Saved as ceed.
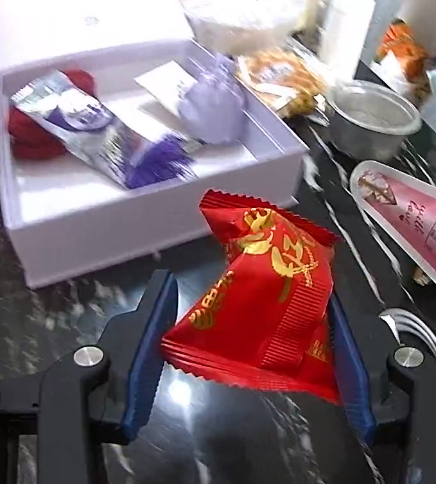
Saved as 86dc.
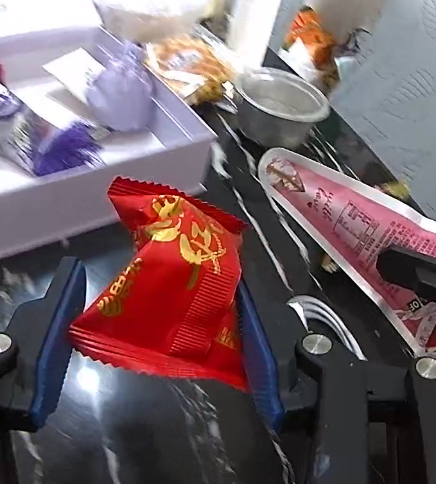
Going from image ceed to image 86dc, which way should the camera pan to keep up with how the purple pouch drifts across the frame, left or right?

left

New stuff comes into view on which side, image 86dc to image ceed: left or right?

left

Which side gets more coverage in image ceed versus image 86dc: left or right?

left

